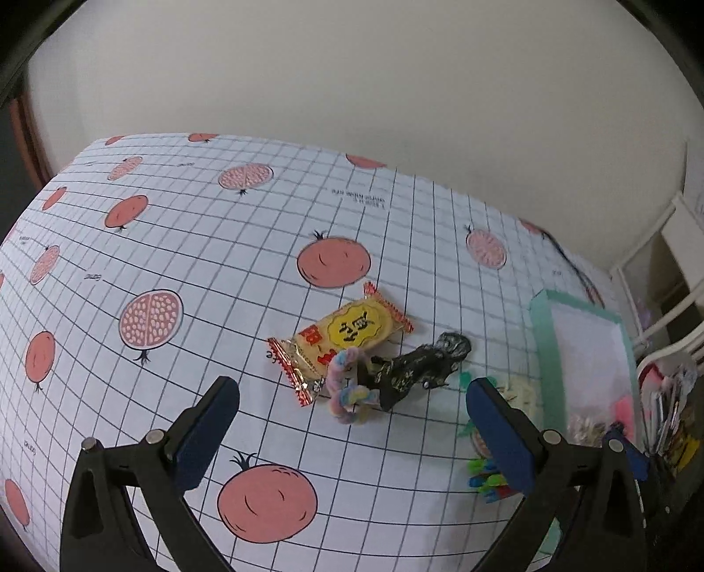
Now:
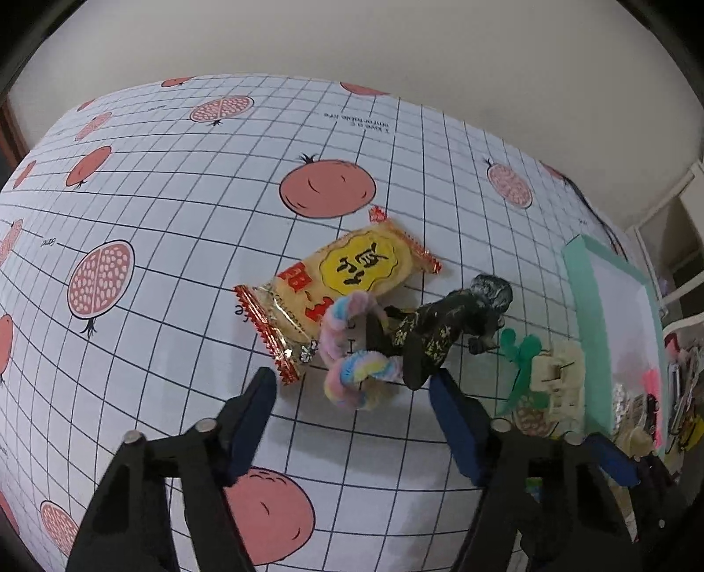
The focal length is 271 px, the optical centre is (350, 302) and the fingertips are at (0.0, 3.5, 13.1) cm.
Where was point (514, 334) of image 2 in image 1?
[469, 376]
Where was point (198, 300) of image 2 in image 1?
[238, 345]
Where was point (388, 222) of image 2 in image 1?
[377, 294]
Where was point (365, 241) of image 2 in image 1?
[359, 311]
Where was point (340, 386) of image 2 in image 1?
[339, 408]
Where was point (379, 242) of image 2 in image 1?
[369, 311]
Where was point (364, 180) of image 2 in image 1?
[362, 255]
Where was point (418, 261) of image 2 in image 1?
[397, 324]
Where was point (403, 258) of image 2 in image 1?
[386, 322]
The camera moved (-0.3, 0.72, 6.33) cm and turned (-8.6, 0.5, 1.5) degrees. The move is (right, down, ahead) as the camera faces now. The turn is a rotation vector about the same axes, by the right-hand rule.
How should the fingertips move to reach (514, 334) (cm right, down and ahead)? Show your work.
Same point in image 1: (469, 376)
Lens distortion: too large to triangulate
Depth by eye ≈ 14.0 cm
Right of the camera ≈ 9.8 cm
Down from the camera ≈ 1.9 cm
Offset = (right, down, depth) − fingertips = (9.8, 1.9, 14.0) − (0.0, 3.5, 13.1) = (9.8, -1.6, 0.9) cm
Between the fingers? no
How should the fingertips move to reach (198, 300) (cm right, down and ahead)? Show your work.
Same point in image 1: (238, 345)
Lens distortion: too large to triangulate
Depth by eye ≈ 13.6 cm
Right of the camera ≈ -8.6 cm
Down from the camera ≈ -0.1 cm
Offset = (right, down, depth) − fingertips = (-8.6, -0.1, 13.6) − (0.0, 3.5, 13.1) = (-8.6, -3.6, 0.5) cm
Between the fingers? no
